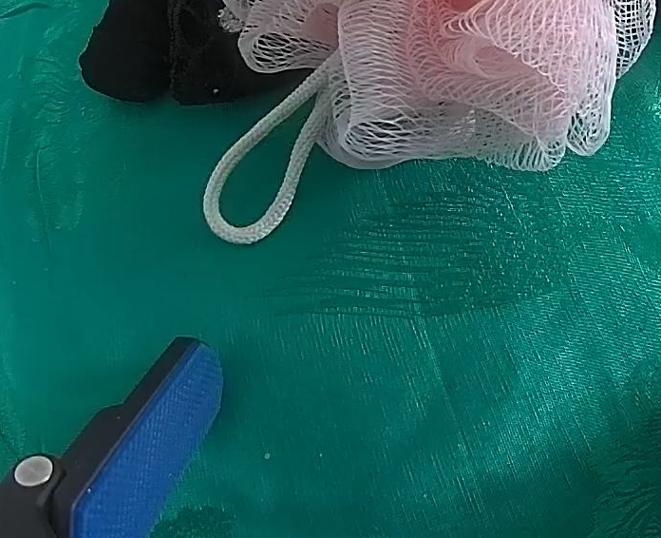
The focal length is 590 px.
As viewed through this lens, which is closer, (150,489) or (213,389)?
(150,489)

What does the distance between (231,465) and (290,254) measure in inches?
1.87

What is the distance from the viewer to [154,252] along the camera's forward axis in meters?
0.14

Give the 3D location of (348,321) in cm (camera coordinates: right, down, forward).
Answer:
(0.3, 1.1, 12.0)

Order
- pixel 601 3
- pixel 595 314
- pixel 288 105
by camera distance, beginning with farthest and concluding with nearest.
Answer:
pixel 288 105 → pixel 595 314 → pixel 601 3

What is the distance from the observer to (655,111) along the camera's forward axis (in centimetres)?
12.8

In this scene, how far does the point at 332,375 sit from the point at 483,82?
2.48 inches

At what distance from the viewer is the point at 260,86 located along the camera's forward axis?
0.489 feet

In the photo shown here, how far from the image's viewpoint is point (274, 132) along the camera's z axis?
14.7cm

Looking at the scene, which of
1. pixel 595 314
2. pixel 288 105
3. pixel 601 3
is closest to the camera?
pixel 601 3

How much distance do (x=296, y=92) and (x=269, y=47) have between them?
0.02 metres

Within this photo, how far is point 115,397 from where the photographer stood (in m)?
0.12

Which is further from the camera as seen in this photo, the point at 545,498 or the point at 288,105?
the point at 288,105

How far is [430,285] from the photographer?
0.12 m

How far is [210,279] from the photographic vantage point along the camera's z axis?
0.430ft

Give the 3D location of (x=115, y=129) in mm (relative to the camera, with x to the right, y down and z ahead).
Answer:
(-64, -37, 160)

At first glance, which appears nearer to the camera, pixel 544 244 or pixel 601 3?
pixel 601 3

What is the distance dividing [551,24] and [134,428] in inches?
3.76

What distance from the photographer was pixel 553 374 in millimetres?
106

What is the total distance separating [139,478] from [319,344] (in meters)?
0.05

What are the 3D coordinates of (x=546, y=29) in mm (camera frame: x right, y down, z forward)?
(35, -39, 86)

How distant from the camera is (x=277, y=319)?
0.12m
